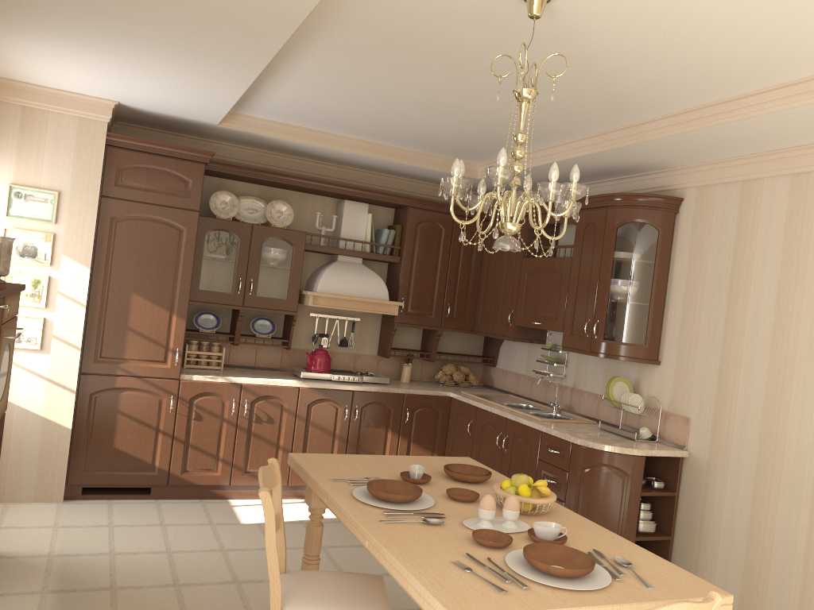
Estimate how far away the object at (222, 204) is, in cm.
508.7
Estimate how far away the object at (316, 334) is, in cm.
557.2
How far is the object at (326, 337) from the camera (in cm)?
560.8
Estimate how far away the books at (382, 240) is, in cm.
565.5
